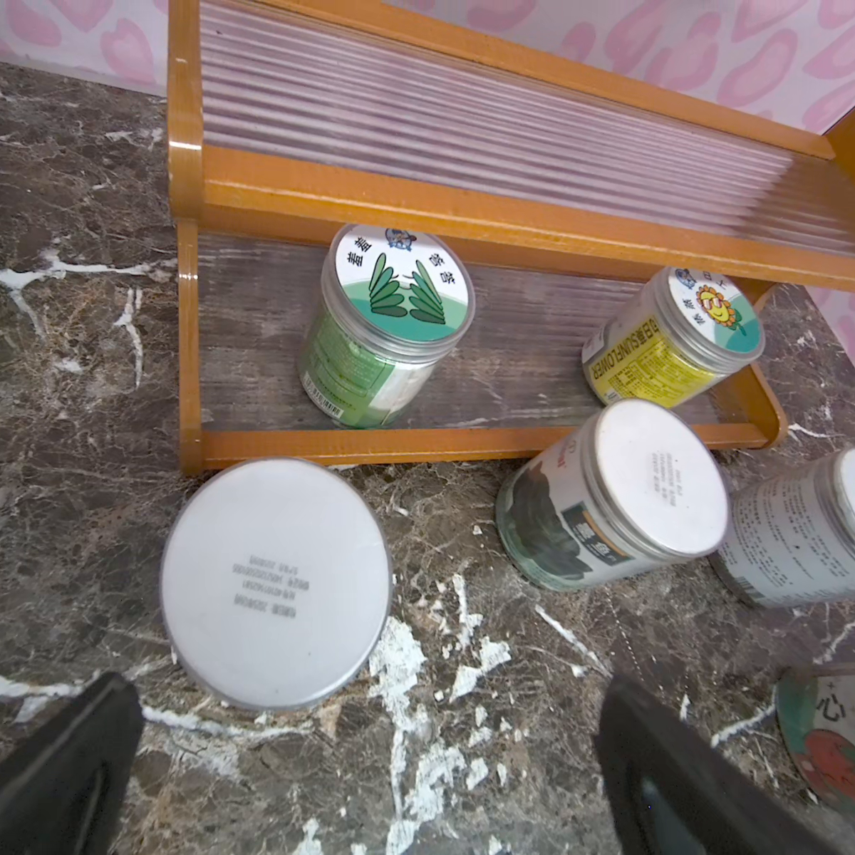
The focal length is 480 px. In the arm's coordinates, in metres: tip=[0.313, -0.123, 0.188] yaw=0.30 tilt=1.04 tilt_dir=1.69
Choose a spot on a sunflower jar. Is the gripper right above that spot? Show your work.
Sunflower jar: at (687, 333)
Going straight down, the gripper lands at: (297, 711)
Gap right in the image ≈ 0.243 m
Gap up in the image ≈ 0.204 m
Image right, in the arm's axes = (cos(yaw), sin(yaw)) = (cos(0.30), sin(0.30)) = (0.955, 0.296)
Image up, in the arm's axes = (-sin(yaw), cos(yaw)) = (-0.296, 0.955)
Move = gap right × image right + gap up × image up = 0.243 × (0.955, 0.296) + 0.204 × (-0.296, 0.955) = (0.172, 0.267) m
Target = tip + move = (0.313, -0.123) + (0.172, 0.267) = (0.485, 0.144) m
Distance to move = √(0.172² + 0.267²) = 0.318 m
Lined up (within 0.02 m)? 0.318 ≥ 0.02, so no
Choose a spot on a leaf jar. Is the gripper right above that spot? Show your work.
Leaf jar: at (397, 310)
Going straight down, the gripper lands at: (297, 711)
Gap right in the image ≈ 0.036 m
Gap up in the image ≈ 0.164 m
Image right, in the arm's axes = (cos(yaw), sin(yaw)) = (cos(0.30), sin(0.30)) = (0.955, 0.296)
Image up, in the arm's axes = (-sin(yaw), cos(yaw)) = (-0.296, 0.955)
Move = gap right × image right + gap up × image up = 0.036 × (0.955, 0.296) + 0.164 × (-0.296, 0.955) = (-0.014, 0.167) m
Target = tip + move = (0.313, -0.123) + (-0.014, 0.167) = (0.299, 0.044) m
Distance to move = √((-0.014)² + 0.167²) = 0.168 m
Lined up (within 0.02 m)? 0.168 ≥ 0.02, so no
